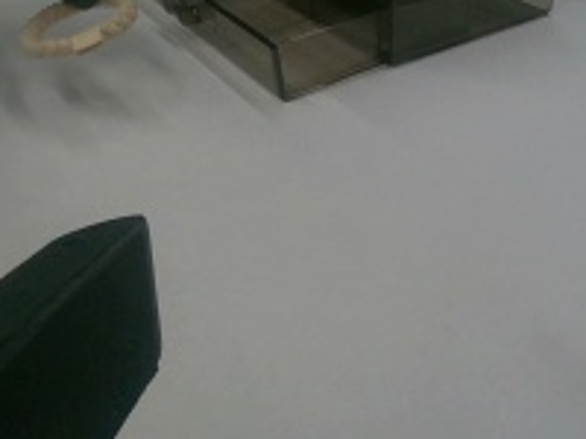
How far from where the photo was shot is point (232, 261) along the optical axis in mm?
234

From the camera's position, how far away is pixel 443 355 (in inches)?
7.56

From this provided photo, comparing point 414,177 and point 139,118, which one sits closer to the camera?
point 414,177

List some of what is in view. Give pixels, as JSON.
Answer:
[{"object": "distant hair tie", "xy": [80, 24]}]

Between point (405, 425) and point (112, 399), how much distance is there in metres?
0.114

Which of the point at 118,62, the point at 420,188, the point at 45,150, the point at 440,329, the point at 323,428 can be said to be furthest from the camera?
the point at 118,62

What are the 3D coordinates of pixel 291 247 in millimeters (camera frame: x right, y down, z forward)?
(0, 10, 238)

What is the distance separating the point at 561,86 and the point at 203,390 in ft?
0.800

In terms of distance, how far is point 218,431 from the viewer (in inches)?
7.06

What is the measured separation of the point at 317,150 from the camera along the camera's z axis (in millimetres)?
289

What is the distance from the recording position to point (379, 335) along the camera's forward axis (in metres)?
0.201

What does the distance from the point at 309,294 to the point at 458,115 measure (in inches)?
5.45

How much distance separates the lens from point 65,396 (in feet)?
0.230

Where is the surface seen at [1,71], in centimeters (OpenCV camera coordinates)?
(-15.9, -8.2, 37.3)

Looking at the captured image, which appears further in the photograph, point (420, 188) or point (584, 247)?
point (420, 188)

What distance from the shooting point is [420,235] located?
0.778ft

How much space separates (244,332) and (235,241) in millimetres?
46

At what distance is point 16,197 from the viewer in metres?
0.275
